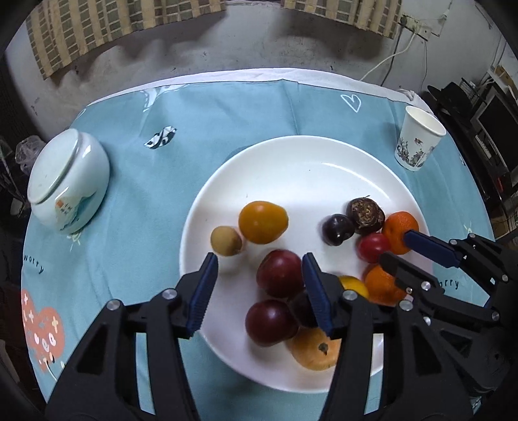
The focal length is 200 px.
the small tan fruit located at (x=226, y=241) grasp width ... 0.026 m.
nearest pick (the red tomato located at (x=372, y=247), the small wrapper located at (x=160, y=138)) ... The red tomato.
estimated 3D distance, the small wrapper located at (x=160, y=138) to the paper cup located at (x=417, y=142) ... 0.354 m.
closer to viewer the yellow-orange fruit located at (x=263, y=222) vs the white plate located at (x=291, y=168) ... The yellow-orange fruit.
